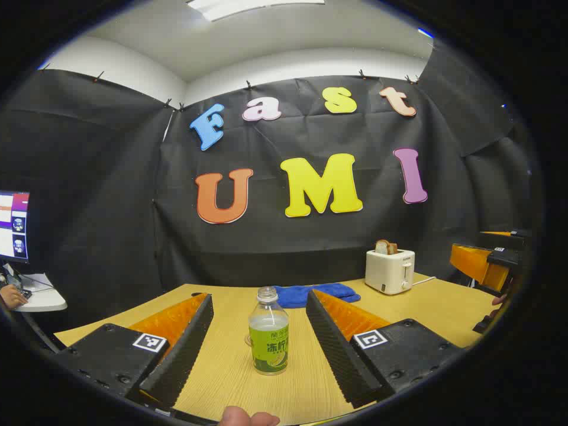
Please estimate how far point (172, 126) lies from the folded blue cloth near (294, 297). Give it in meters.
1.335 m
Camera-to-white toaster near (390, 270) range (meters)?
0.504 m
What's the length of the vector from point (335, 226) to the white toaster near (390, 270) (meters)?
0.309 m
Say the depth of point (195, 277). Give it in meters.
0.766 m
